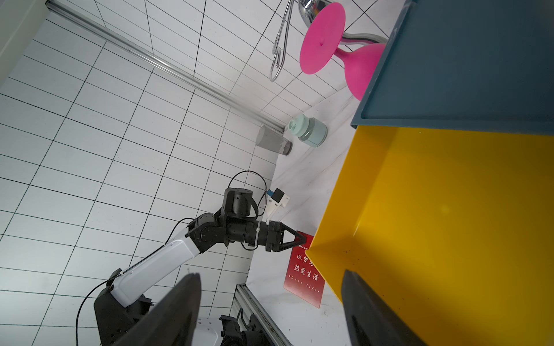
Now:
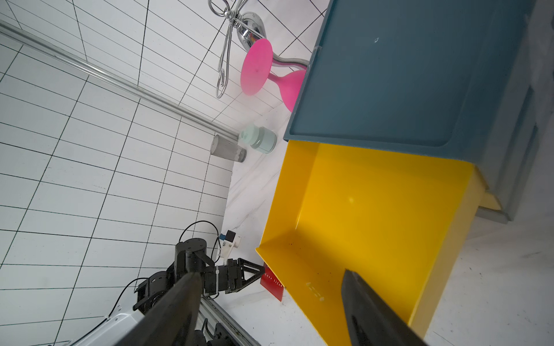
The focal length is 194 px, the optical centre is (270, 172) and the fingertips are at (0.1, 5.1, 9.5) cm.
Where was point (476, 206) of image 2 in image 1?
out of view
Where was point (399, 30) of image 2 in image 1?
out of view
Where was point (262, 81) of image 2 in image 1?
[326, 57]
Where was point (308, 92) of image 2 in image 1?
[391, 63]
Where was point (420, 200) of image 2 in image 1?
out of view
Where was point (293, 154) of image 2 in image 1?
[360, 143]
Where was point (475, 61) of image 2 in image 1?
out of view
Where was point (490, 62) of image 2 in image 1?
out of view
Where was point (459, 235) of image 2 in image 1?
out of view
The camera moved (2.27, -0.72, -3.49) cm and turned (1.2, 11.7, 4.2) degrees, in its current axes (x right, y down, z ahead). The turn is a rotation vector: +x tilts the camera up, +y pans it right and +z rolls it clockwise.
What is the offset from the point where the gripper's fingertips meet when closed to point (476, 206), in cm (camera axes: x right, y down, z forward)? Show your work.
In image 1: out of view, so can't triangulate
Depth by eye ≈ 13.9 cm
Right of the camera ≈ 14.8 cm
Down from the camera ≈ 2.2 cm
Offset = (right, down, depth) - fingertips = (14.8, 2.2, 13.9) - (0.1, 5.1, 9.5) = (14.7, -2.9, 4.4) cm
Between the fingers? no
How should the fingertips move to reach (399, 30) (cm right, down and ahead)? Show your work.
In image 1: out of view, so can't triangulate
Depth by eye ≈ 16.9 cm
Right of the camera ≈ 11.2 cm
Down from the camera ≈ -11.6 cm
Offset = (right, down, depth) - fingertips = (11.2, -11.6, 16.9) - (0.1, 5.1, 9.5) = (11.1, -16.7, 7.4) cm
Between the fingers? no
